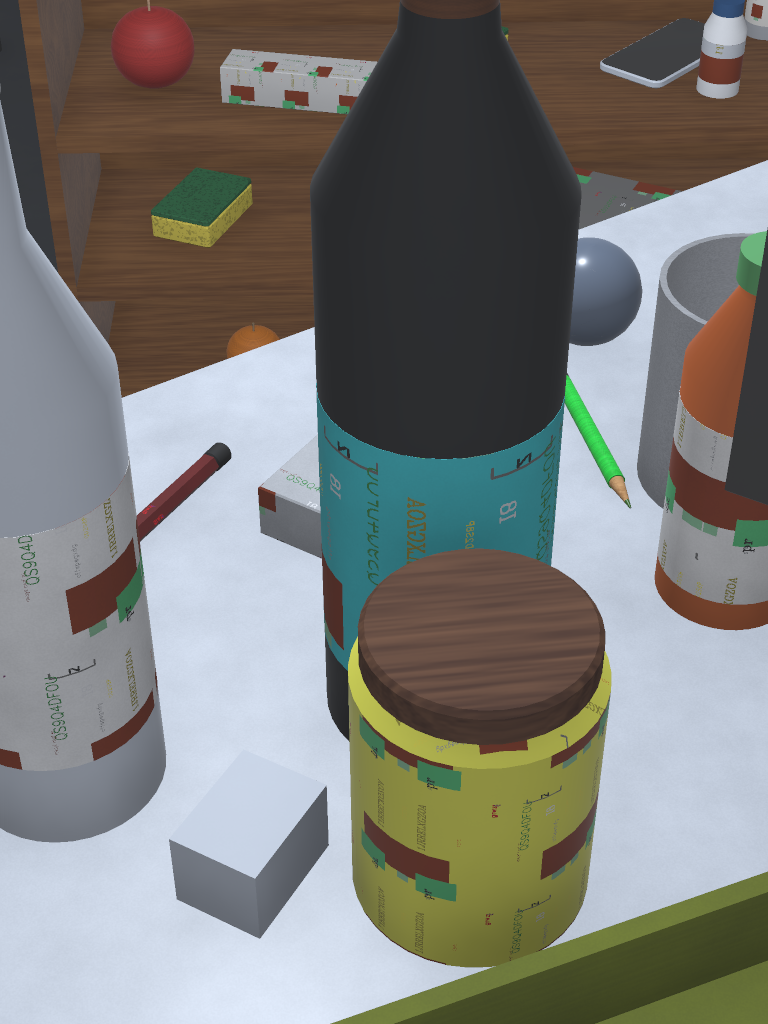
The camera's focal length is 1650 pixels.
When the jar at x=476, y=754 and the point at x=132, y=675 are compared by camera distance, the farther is the point at x=132, y=675.
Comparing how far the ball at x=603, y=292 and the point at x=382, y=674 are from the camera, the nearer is the point at x=382, y=674.
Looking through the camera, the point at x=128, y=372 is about 1893 mm away.
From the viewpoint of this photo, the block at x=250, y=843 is 577 mm away.
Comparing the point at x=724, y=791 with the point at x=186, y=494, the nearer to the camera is the point at x=724, y=791.
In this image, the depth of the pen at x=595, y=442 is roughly 801 mm.
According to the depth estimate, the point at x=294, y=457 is 759 mm from the camera.
